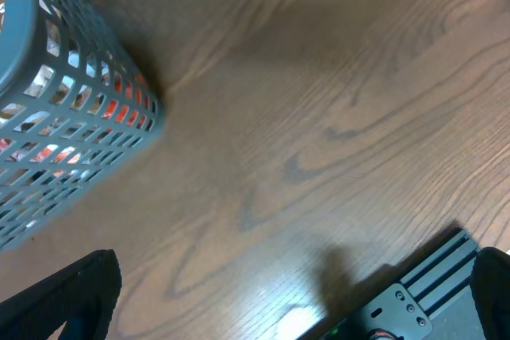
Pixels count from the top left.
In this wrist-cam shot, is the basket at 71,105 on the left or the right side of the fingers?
Left
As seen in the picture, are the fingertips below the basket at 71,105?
Yes
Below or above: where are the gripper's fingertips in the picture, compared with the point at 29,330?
Above
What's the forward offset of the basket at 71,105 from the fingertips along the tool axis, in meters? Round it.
Approximately 0.21 meters
